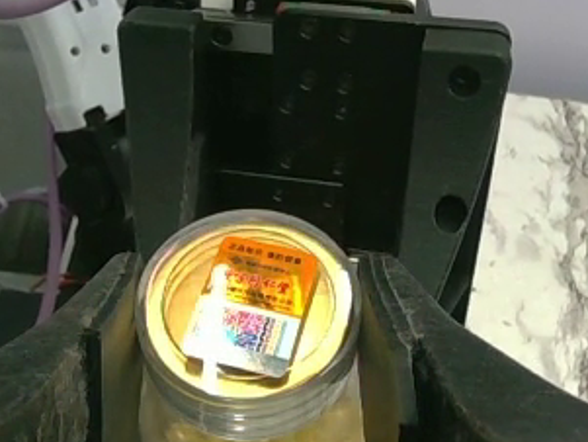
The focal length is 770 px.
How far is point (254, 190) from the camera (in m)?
0.229
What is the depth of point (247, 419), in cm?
12.8
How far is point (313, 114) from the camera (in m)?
0.214
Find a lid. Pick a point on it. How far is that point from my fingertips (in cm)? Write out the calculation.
Where the fingertips would meet: pixel (257, 268), depth ≈ 14.9 cm
Lid: pixel (274, 399), depth ≈ 12.6 cm
Ahead = object depth - fingertip depth = 12.6 - 14.9 = -2.3 cm
Right of the fingertips ≈ 0.4 cm
Down from the fingertips ≈ 1.9 cm
Total distance = sqrt(ahead^2 + right^2 + down^2) = sqrt((-2.3)^2 + 0.4^2 + 1.9^2) = 3.0 cm
